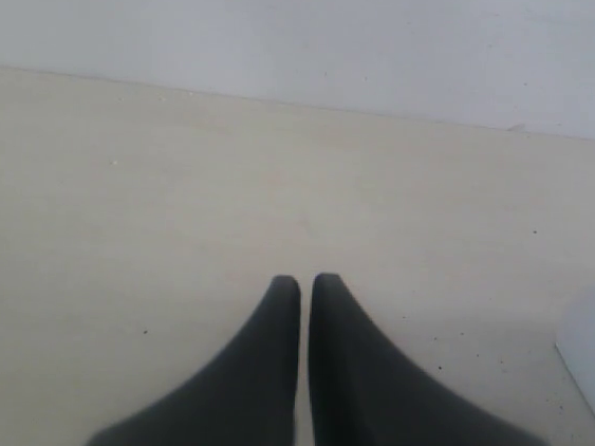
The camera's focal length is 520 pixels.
distance to the spot at pixel [101, 153] minus distance to the spot at pixel [530, 275]: 7.3 cm
camera range to the spot at pixel [499, 280]: 43.3 cm
sensor-to-spot at pixel [578, 299] distance: 42.4 cm
the spot at pixel [478, 371] depth (from camera): 34.9 cm
range the spot at pixel [478, 371] to the spot at pixel [142, 59]: 53.6 cm
further back: the spot at pixel [142, 59] or the spot at pixel [256, 290]: The spot at pixel [142, 59]
the spot at pixel [256, 290]–the spot at pixel [499, 280] distance: 20.3 cm
